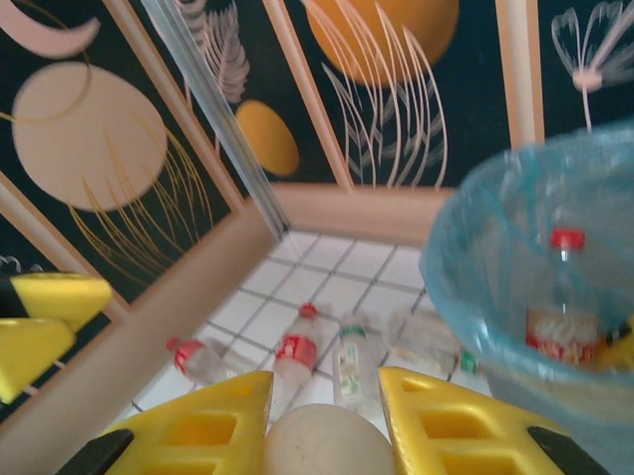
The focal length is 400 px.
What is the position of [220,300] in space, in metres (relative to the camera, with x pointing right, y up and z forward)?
(-0.213, -0.139, 0.871)

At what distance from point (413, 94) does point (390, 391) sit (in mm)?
586

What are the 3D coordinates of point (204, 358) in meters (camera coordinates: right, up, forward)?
(-0.194, -0.211, 0.678)

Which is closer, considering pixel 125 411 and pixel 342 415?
pixel 342 415

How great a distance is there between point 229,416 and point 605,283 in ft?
1.549

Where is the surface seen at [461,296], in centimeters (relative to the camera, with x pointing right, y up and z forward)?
(10.3, -4.2, 27.9)

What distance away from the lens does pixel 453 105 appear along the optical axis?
567 mm

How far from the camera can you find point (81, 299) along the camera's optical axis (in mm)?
271

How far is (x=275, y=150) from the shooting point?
2.861 feet

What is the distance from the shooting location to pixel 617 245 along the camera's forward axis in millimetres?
389

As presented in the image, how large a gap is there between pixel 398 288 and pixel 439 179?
200mm

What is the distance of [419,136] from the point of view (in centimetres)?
63.7

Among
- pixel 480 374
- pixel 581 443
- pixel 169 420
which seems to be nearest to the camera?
pixel 169 420

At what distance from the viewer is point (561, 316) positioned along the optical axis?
1.267ft

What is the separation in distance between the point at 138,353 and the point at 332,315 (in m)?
0.415

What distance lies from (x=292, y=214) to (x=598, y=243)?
27.78 inches

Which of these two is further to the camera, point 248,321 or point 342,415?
point 248,321

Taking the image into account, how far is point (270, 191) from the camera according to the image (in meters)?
0.984

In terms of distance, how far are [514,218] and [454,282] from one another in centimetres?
13.8

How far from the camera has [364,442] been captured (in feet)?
0.259

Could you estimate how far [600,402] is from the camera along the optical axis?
7.79 inches

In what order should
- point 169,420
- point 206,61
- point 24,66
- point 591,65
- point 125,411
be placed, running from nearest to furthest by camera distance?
point 169,420 → point 591,65 → point 24,66 → point 125,411 → point 206,61

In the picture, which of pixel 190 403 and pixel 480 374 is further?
pixel 480 374
